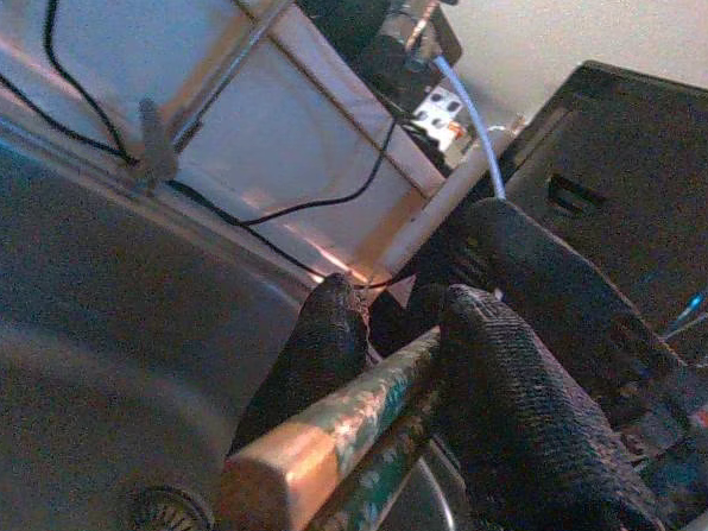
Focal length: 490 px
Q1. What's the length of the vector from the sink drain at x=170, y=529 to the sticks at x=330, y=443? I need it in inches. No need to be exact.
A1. 17 in.

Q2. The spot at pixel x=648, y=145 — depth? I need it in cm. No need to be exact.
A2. 45 cm.

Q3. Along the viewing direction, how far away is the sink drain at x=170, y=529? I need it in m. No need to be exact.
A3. 0.41 m.

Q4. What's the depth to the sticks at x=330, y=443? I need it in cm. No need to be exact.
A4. 6 cm.

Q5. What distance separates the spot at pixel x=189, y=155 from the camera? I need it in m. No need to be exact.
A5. 0.52 m.

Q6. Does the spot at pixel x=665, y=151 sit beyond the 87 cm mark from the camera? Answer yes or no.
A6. No.

